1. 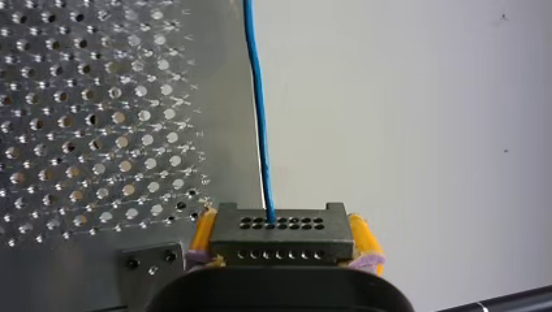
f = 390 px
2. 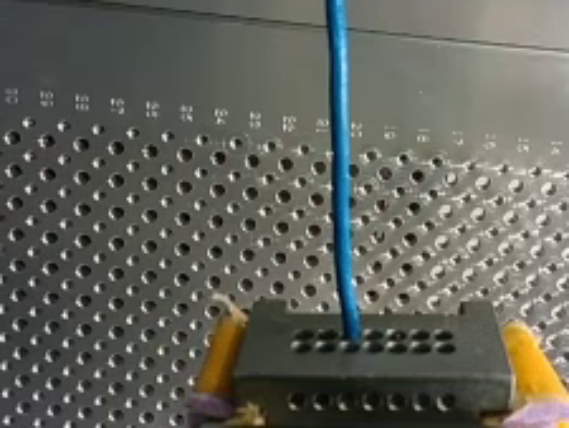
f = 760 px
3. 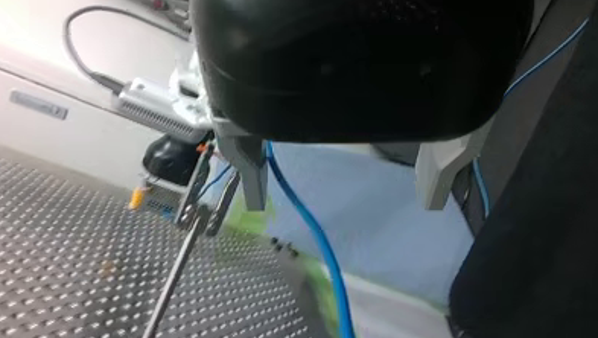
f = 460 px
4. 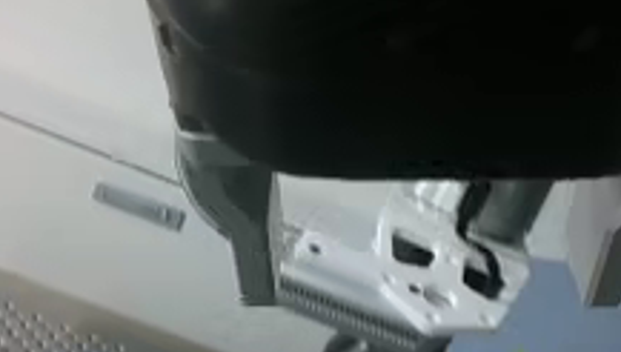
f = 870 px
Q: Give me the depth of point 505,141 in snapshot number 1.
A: 0.444 metres
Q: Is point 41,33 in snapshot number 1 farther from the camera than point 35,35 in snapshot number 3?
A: nope
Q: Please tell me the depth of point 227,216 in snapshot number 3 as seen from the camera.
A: 0.769 metres
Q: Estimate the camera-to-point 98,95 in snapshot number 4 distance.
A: 1.310 metres
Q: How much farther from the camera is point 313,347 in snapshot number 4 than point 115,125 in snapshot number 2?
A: 0.655 metres
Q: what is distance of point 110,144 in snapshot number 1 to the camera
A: 0.320 metres
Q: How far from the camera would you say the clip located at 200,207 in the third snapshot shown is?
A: 0.331 metres
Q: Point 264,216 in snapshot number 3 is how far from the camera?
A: 0.791 metres
